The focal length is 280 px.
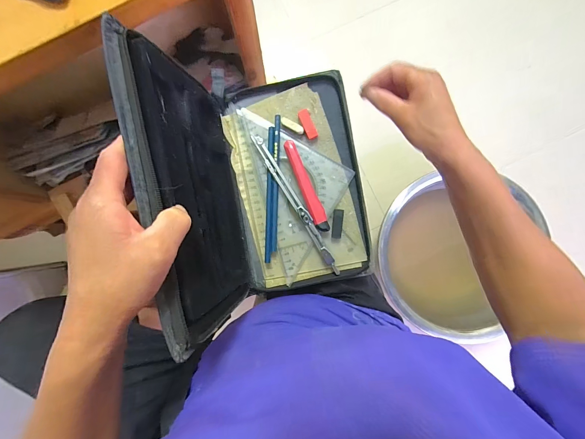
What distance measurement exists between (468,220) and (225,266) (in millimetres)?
264

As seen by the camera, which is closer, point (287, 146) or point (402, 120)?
point (402, 120)

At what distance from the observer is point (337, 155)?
0.37 m

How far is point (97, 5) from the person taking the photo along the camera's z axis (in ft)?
0.91

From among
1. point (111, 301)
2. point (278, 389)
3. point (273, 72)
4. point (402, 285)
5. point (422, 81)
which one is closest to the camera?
point (111, 301)

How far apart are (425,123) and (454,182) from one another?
6.8 centimetres

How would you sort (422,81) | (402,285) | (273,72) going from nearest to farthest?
(422,81), (402,285), (273,72)

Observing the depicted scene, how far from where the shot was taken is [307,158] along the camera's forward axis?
36.7cm

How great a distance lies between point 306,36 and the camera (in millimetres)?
1184

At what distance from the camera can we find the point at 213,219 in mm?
298

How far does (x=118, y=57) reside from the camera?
21.2 cm

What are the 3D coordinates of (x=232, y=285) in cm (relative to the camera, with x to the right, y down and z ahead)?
(-6.6, 7.3, 31.0)

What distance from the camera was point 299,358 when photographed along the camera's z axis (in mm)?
234

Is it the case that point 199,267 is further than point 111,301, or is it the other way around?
point 199,267

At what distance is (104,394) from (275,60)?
1.30 meters

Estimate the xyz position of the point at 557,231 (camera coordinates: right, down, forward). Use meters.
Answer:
(1.817, 0.083, 1.929)

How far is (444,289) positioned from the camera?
28.10 inches

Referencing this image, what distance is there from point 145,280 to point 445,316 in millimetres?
763

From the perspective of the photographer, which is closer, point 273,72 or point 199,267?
point 199,267

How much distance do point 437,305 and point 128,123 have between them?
78.5cm

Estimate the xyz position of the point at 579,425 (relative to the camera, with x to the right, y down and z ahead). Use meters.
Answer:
(0.171, 0.123, 0.168)

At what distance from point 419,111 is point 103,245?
0.30 meters

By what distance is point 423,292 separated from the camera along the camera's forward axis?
2.490 ft
